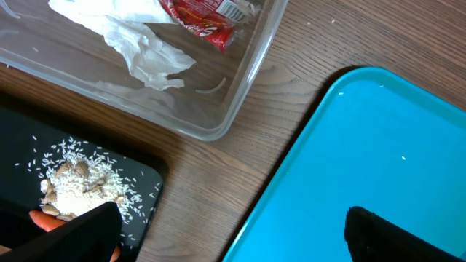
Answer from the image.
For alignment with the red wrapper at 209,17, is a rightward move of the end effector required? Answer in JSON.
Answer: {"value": false}
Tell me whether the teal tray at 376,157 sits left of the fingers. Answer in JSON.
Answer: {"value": false}
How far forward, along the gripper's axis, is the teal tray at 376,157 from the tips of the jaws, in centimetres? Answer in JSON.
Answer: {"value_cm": 17.7}
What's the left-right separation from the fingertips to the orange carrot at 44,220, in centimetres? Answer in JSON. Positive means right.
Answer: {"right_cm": -25.7}
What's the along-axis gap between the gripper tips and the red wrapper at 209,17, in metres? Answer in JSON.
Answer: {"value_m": 0.177}
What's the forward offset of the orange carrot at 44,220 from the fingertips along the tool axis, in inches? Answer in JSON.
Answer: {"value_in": 6.3}
